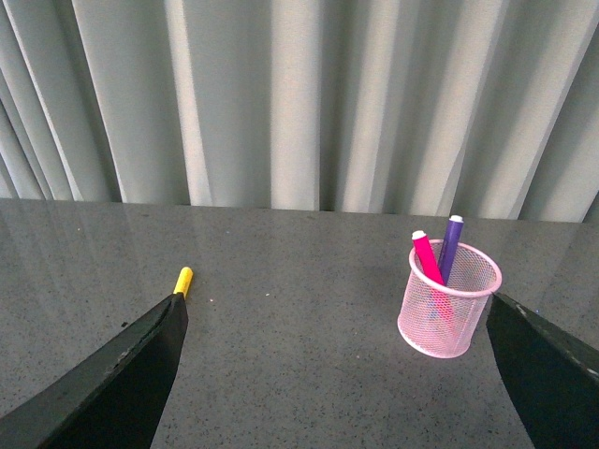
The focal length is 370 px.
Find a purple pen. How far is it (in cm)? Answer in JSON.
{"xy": [456, 222], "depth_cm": 35.9}
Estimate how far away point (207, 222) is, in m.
0.624
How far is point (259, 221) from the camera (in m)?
0.634
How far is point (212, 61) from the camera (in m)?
0.534
